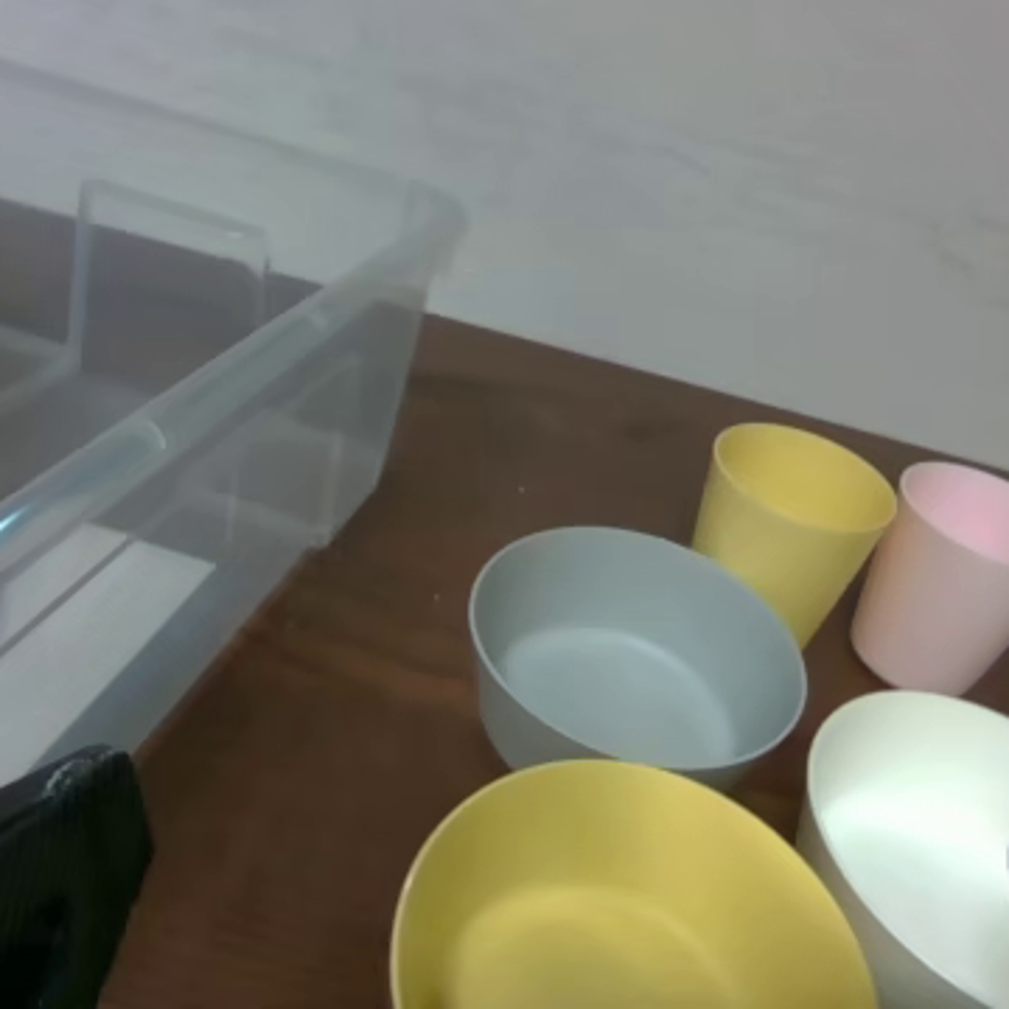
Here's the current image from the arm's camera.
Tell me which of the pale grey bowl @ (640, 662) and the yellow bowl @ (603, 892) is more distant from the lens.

the pale grey bowl

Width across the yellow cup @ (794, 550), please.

approx. 6.8 cm

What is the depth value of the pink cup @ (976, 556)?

approx. 34.1 cm

